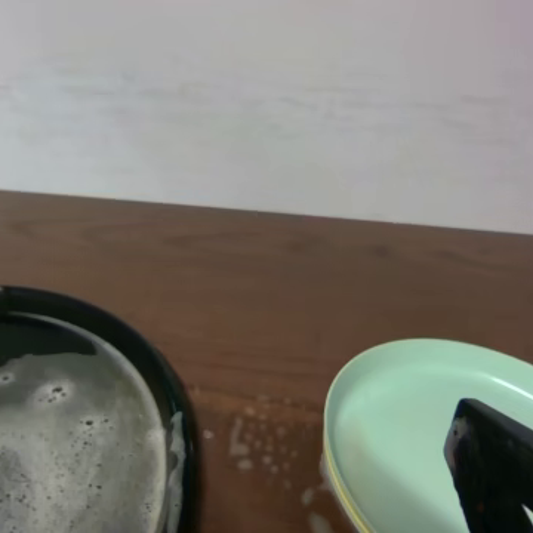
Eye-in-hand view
**Question:** Tell me which way, left or right, the TCP should go for the plate at 403,384. Tell me briefly.
**Answer:** Looks like right.

**Question:** The plate at 403,384 — how far ahead of the fingertips along the approach axis? Tell me briefly.
**Answer:** 19.9 centimetres along the approach axis.

